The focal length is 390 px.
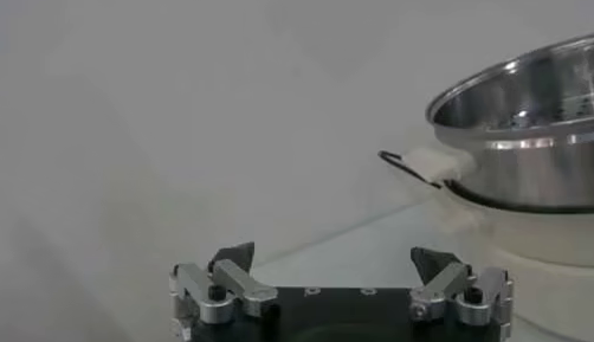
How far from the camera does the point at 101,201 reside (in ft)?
2.073

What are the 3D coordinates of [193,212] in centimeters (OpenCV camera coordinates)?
(-16.9, 6.7, 64.8)

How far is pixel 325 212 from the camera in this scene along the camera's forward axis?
675 mm

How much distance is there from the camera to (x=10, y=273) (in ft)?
2.119

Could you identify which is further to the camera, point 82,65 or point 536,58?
point 82,65

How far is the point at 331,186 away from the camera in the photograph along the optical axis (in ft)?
2.176

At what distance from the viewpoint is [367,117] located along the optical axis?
2.093ft

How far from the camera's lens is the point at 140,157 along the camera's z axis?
0.619 meters

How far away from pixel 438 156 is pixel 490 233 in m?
0.090

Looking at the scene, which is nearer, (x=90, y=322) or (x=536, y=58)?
(x=536, y=58)

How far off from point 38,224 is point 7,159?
110 millimetres

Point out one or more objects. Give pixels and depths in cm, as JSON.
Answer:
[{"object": "steamer", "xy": [572, 129], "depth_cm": 27.6}]

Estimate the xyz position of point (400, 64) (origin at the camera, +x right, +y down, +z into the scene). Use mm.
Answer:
(168, -173, 620)

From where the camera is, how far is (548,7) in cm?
62.0

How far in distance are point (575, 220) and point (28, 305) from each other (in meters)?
0.778

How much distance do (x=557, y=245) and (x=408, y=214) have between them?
14.05 inches

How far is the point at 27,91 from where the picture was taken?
57.9cm

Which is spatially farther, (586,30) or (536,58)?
(586,30)
